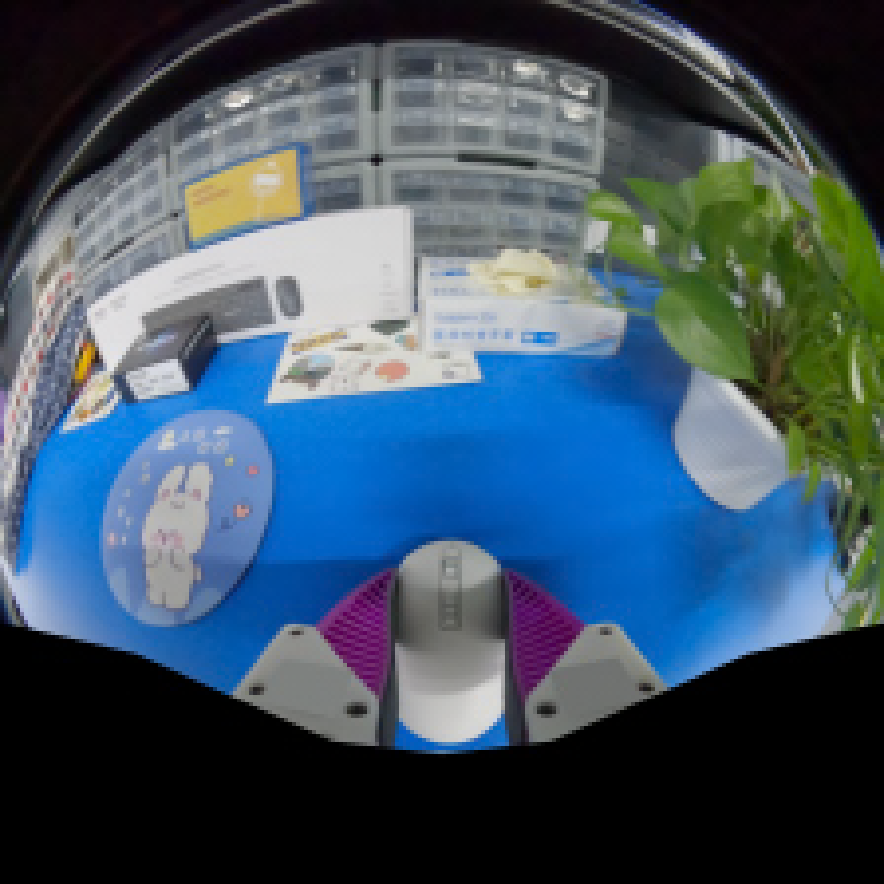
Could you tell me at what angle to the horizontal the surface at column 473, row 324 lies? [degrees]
about 89°
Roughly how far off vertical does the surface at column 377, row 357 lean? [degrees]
about 88°
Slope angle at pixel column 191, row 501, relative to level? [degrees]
about 0°
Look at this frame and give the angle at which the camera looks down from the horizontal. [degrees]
about 49°
